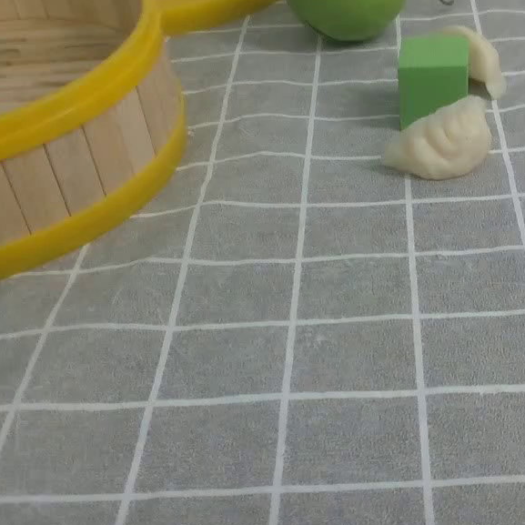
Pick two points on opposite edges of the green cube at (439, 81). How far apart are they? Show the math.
Physical size ≈ 3.3 cm
Opposite edges: (398, 81), (468, 81)
Size in the image = 468 - 398 = 70 px
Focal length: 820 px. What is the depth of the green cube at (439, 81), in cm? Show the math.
Depth = focal length × physical size / size in the image = 820 × 3.3 / 70 = 38.7 cm
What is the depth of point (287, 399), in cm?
29.6
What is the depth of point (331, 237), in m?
0.367
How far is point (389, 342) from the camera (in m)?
0.314
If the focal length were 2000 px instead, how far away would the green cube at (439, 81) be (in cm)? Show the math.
Depth = focal length × physical size / size in the image = 2000 × 3.3 / 70 = 94.3 cm
